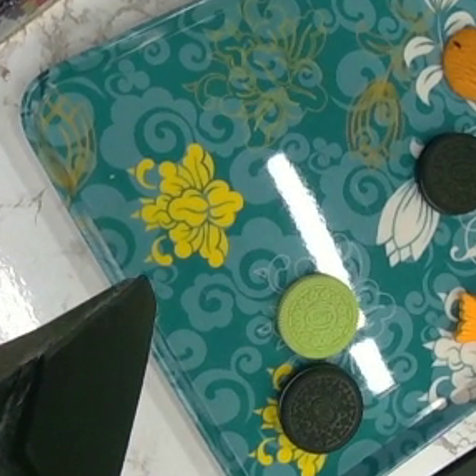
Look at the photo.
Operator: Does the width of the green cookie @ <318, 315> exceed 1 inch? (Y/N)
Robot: Y.
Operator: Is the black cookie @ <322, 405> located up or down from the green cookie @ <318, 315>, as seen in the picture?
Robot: Down.
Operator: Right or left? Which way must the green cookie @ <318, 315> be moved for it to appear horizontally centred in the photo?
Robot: Left.
